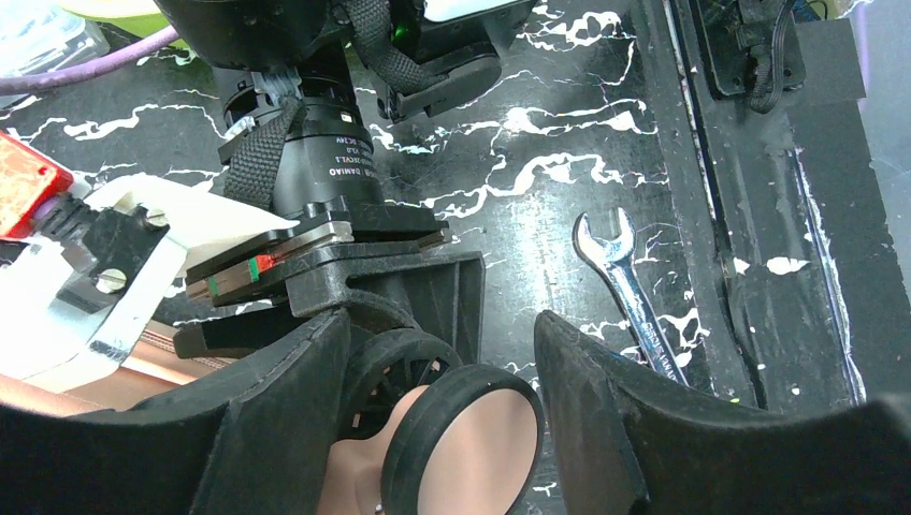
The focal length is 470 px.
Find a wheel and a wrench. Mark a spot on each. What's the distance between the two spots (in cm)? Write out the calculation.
Wheel: at (406, 358), depth: about 14.7 cm
Wrench: at (605, 254), depth: about 32.9 cm
Offset in the image plane: about 13.0 cm
Depth offset = 32.9 - 14.7 = 18.2 cm
Total distance = sqrt(offset in the image plane^2 + depth offset^2) = sqrt(13.0^2 + 18.2^2) = 22.4 cm
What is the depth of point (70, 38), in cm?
31.2
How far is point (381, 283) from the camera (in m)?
0.165
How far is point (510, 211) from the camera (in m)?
0.335
